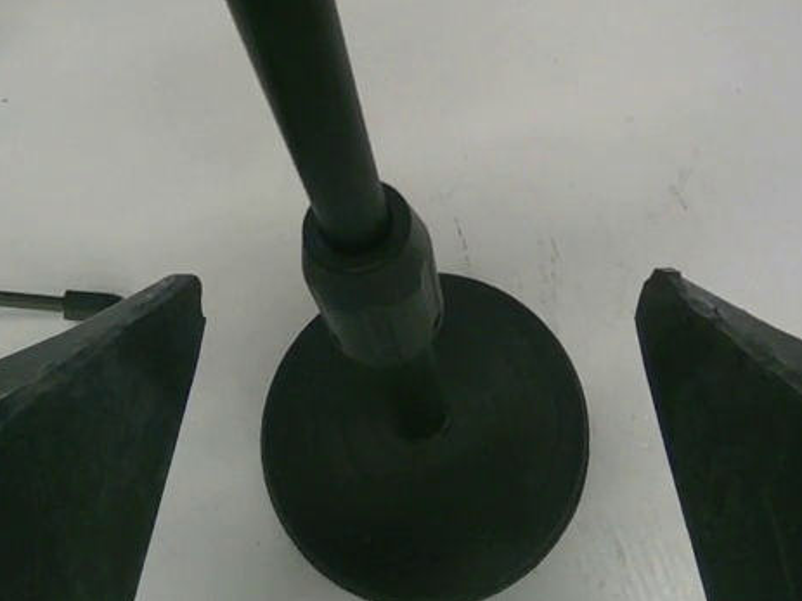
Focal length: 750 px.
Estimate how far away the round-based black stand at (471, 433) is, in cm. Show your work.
True size ≈ 10.6 cm
Endpoints: (274, 502), (582, 396)
Apparent size = √((582 - 274)² + (502 - 396)²) = 326 px
Distance from the camera = focal length × true size / apparent size = 750 × 10.6 / 326 = 24.4 cm
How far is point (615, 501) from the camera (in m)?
0.240
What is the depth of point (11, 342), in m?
0.284
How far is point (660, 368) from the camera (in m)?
0.136
